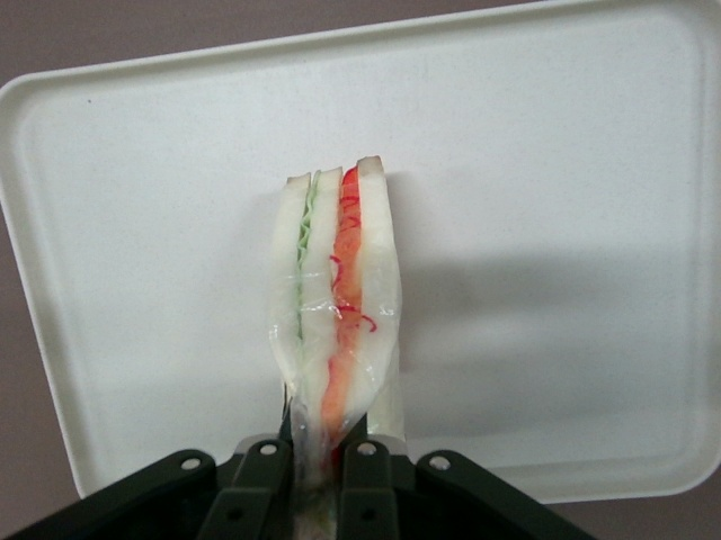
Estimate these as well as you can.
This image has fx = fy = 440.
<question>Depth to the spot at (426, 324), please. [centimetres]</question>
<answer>~24.4 cm.</answer>
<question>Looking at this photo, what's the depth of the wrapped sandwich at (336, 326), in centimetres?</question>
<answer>~14.4 cm.</answer>
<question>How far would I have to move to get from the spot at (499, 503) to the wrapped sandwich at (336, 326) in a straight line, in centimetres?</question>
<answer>~7.0 cm.</answer>
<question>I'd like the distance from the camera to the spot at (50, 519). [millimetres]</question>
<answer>~91 mm.</answer>
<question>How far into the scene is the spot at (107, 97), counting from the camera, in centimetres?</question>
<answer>~23.0 cm.</answer>
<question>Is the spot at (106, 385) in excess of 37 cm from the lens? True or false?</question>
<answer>False.</answer>
